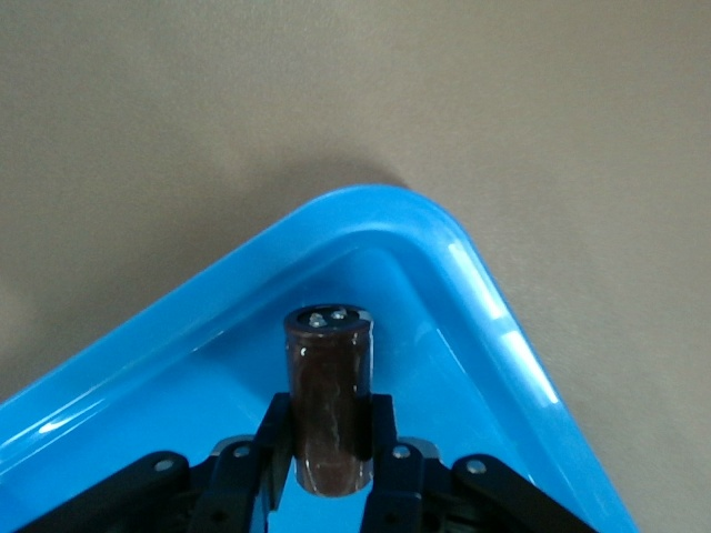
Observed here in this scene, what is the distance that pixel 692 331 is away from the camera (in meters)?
0.174

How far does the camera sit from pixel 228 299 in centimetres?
13.2

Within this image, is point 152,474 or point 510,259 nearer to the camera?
point 152,474

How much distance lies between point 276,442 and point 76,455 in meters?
0.107

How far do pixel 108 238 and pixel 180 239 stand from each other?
0.027 meters

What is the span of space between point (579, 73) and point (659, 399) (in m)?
0.137

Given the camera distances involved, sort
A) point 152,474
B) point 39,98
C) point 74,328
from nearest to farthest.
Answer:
point 152,474
point 39,98
point 74,328

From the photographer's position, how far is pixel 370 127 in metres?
0.152

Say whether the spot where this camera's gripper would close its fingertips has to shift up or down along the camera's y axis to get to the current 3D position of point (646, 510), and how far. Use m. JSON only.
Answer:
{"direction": "down", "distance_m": 0.047}

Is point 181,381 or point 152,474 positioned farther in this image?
point 181,381

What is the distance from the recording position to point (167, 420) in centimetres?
17.3

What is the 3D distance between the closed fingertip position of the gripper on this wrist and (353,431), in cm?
2.7

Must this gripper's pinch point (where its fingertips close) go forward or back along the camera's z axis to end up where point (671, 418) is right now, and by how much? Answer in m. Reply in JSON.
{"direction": "forward", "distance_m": 0.020}

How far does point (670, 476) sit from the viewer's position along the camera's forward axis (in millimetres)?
191

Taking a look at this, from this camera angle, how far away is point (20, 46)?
0.143 metres

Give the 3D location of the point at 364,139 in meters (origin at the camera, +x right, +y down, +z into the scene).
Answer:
(0.002, -0.047, 0.153)

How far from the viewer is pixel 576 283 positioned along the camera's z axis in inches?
6.61

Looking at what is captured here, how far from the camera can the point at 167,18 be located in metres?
0.142

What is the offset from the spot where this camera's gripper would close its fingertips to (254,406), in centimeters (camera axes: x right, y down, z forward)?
(-3.2, -0.7, 0.9)

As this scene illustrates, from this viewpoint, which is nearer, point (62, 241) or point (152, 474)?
point (152, 474)

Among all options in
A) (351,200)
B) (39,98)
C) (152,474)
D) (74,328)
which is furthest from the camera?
(74,328)

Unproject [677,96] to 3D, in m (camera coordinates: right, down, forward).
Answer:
(0.113, -0.062, 0.152)

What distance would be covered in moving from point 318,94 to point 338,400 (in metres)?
0.103

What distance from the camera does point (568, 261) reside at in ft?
0.543

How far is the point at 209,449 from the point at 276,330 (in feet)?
0.198

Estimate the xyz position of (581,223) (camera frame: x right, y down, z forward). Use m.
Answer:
(0.084, -0.018, 0.162)

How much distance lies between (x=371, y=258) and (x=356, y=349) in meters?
0.039
